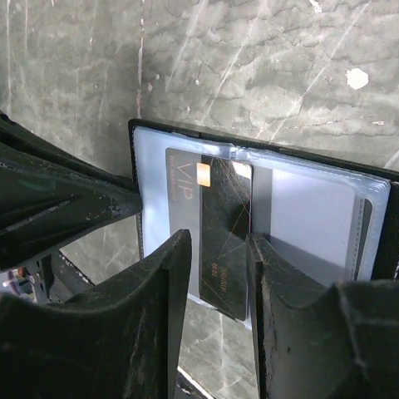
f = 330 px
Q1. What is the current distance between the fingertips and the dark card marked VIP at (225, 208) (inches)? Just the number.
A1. 0.6

